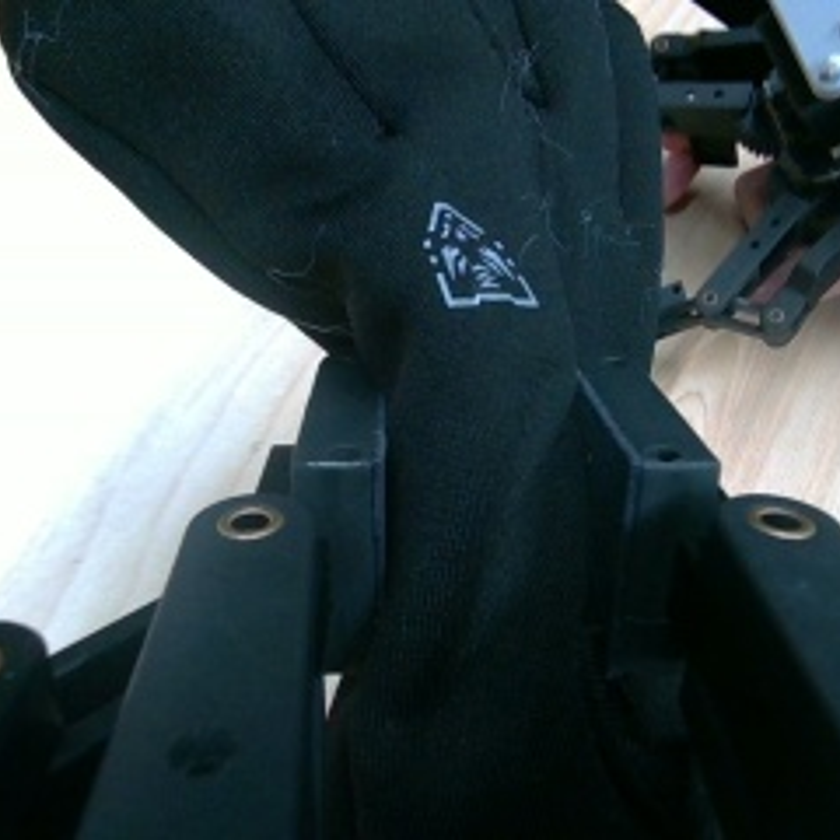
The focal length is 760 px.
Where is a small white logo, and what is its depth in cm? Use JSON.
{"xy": [477, 274], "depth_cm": 9.5}
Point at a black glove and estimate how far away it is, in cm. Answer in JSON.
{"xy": [390, 152], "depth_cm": 9.8}
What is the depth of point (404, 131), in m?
0.10
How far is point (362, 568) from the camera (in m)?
0.09
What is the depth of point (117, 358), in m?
0.24
